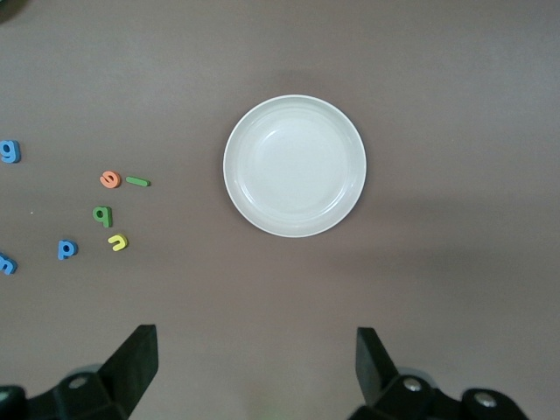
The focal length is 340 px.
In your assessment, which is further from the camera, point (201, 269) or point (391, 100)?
point (201, 269)

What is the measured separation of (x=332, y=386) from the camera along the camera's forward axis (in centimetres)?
58.5

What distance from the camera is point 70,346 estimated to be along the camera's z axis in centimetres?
58.9

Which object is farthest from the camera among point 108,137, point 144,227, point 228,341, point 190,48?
point 228,341

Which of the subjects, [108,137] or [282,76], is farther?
[108,137]

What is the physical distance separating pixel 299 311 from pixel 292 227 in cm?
14.7

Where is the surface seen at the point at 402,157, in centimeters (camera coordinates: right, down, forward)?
(17.2, -7.7, 48.6)

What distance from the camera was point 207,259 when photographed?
0.537m

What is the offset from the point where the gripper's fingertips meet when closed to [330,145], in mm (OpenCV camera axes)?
(79, -153, 316)

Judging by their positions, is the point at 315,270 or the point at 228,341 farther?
the point at 228,341

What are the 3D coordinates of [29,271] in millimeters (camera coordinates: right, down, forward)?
(-420, 100, 556)

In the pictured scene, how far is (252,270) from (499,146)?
406 mm

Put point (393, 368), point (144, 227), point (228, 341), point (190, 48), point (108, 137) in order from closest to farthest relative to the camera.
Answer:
point (393, 368) → point (190, 48) → point (108, 137) → point (144, 227) → point (228, 341)

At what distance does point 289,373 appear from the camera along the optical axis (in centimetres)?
58.2

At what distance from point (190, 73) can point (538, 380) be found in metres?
0.738

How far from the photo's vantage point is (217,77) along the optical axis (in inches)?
18.48

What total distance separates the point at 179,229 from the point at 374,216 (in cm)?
29.8

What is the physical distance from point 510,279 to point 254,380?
1.482 ft

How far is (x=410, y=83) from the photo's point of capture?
0.461 m

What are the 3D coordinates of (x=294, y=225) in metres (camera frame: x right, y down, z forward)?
(0.018, 0.021, 0.504)

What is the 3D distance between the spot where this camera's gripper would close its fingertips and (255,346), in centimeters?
44.2

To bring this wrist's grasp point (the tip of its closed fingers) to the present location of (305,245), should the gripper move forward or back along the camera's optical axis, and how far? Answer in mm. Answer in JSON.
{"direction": "forward", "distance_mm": 360}

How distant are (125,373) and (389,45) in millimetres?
477

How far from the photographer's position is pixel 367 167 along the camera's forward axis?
49.1 cm

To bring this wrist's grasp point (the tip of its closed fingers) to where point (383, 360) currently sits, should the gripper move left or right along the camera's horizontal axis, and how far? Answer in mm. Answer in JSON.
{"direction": "right", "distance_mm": 46}

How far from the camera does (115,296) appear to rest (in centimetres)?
56.1

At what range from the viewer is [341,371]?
57.6 cm
